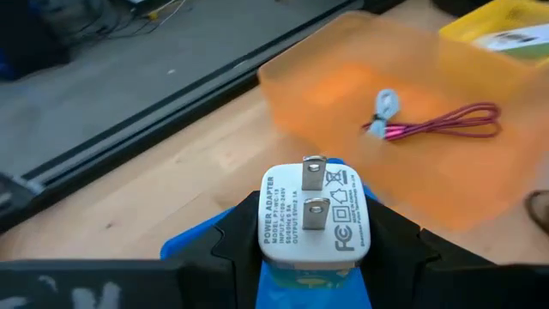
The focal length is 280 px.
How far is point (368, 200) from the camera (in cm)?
9.7
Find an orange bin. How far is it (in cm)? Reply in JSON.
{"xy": [473, 164], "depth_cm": 27.9}
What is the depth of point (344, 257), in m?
0.073
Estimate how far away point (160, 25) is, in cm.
251.3
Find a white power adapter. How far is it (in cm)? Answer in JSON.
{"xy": [313, 224], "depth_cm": 7.6}
